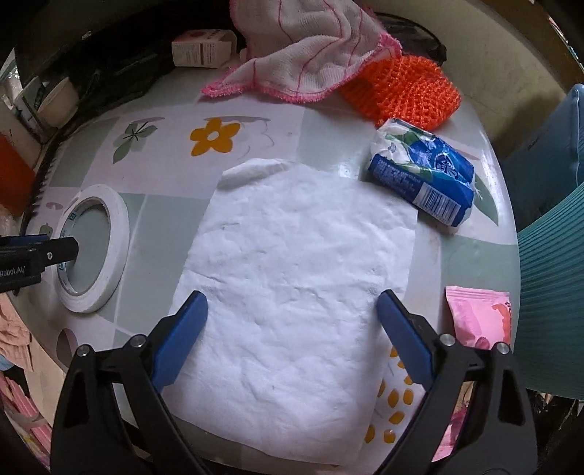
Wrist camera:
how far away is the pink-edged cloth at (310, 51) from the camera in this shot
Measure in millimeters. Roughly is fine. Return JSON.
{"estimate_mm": 150}

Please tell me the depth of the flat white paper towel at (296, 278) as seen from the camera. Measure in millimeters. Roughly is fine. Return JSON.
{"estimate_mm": 120}

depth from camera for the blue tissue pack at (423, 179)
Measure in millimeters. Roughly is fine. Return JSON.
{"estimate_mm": 119}

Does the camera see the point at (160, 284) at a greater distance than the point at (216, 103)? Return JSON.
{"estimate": false}

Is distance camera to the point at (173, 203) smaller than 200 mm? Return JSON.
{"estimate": true}

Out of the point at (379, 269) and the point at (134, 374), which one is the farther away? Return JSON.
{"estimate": "point at (379, 269)"}

